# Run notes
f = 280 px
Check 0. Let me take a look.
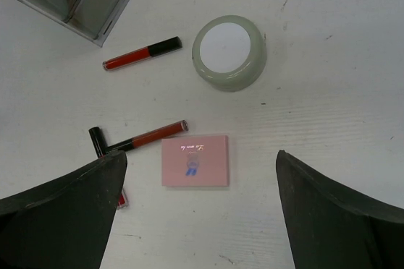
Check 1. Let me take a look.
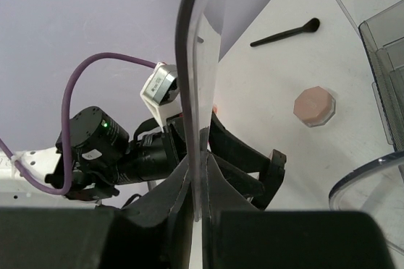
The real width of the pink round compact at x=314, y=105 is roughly 6.6 centimeters.
